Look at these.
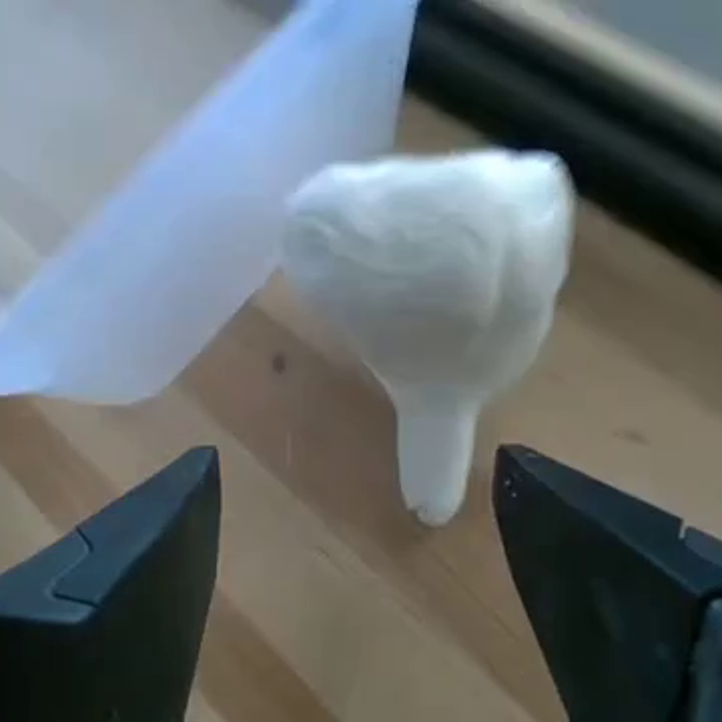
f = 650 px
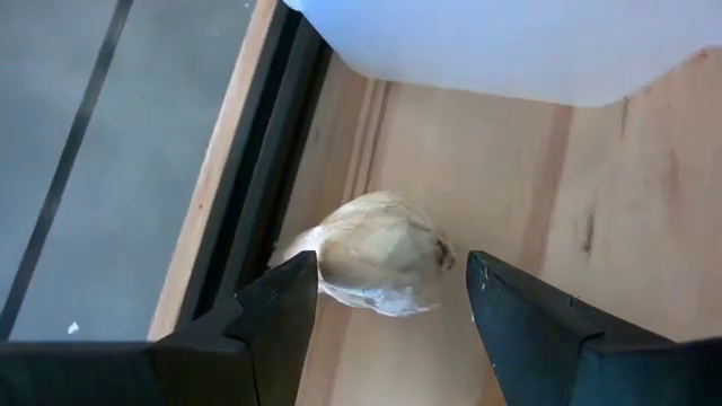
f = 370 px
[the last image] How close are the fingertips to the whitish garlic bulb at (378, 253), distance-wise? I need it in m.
0.008 metres
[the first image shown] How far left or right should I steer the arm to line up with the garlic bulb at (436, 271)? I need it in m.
0.010 metres to the right
